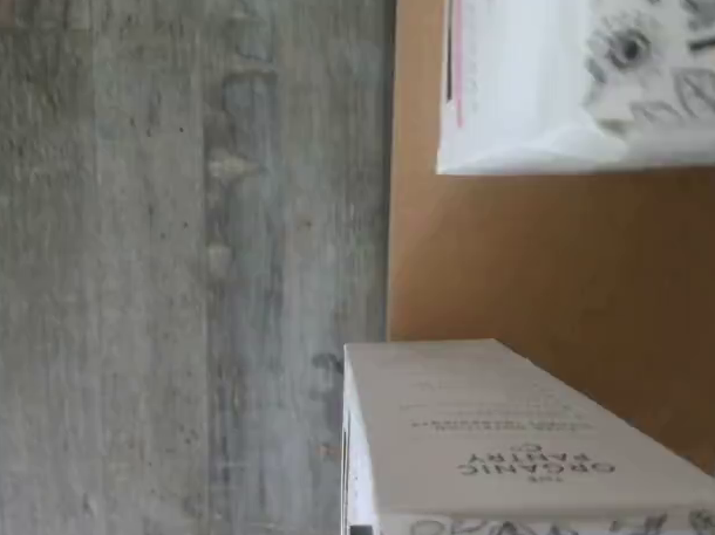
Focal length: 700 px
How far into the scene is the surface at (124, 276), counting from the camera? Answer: It's 0.373 m away.
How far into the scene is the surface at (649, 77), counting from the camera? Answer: It's 0.125 m away.
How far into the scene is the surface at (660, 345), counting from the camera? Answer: It's 0.316 m away.
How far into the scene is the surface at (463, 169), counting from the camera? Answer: It's 0.269 m away.
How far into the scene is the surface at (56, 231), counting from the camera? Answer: It's 0.369 m away.
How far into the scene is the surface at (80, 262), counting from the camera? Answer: It's 0.371 m away.
